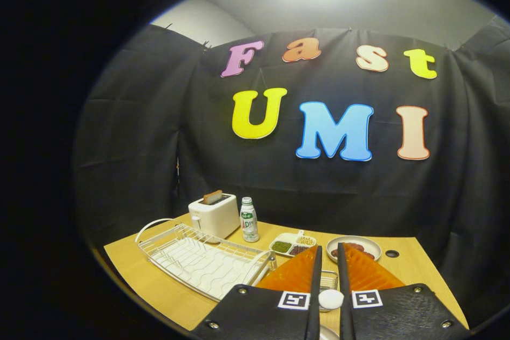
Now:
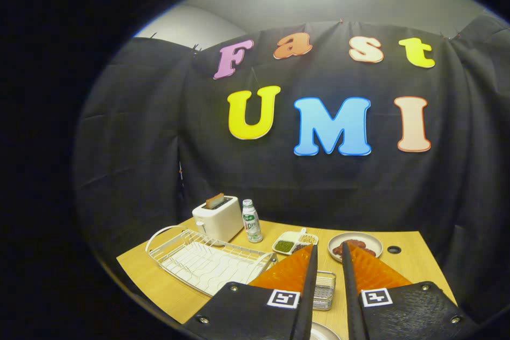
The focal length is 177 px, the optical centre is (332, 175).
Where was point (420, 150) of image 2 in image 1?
[419, 158]
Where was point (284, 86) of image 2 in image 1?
[291, 88]
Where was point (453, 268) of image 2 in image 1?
[450, 273]
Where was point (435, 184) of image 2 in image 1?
[432, 191]
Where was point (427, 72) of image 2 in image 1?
[429, 83]
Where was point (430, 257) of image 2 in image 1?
[428, 261]
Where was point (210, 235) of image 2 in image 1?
[205, 231]
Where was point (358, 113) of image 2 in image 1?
[361, 119]
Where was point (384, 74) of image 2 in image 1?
[388, 83]
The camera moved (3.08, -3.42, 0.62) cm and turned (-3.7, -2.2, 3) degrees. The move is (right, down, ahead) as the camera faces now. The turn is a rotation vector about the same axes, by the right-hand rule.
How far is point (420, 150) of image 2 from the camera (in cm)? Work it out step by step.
Match in image 1: (419, 158)
Lens distortion: too large to triangulate
Depth by eye ≈ 74.3 cm
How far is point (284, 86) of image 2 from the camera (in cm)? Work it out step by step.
Match in image 1: (291, 88)
Lens distortion: too large to triangulate
Depth by eye ≈ 73.8 cm
